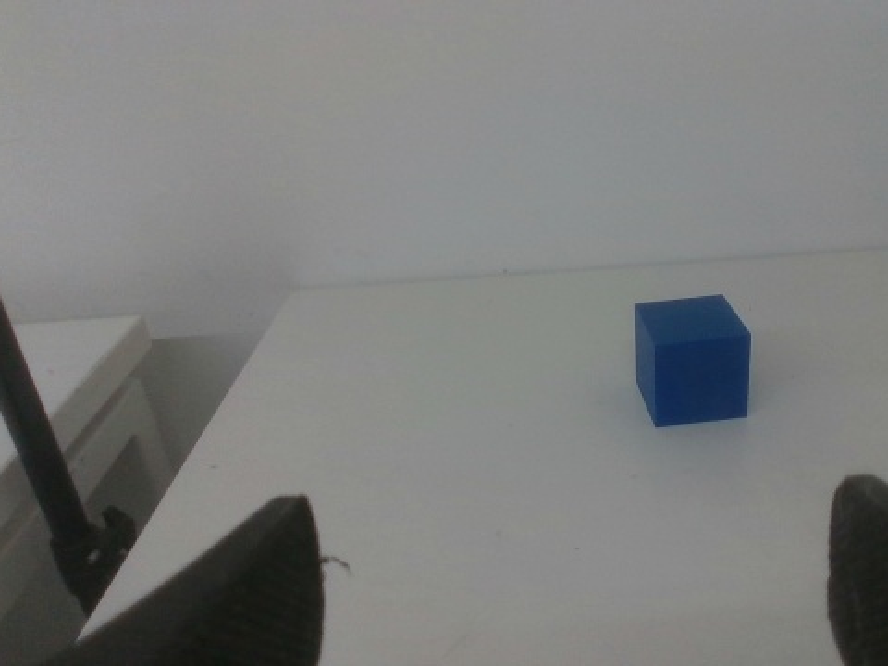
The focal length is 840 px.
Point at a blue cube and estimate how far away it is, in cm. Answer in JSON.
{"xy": [692, 361], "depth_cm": 42.5}
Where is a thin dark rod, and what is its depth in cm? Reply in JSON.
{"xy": [17, 426], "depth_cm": 43.8}
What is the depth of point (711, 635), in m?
0.320
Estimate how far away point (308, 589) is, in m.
0.111
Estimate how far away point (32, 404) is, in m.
0.439
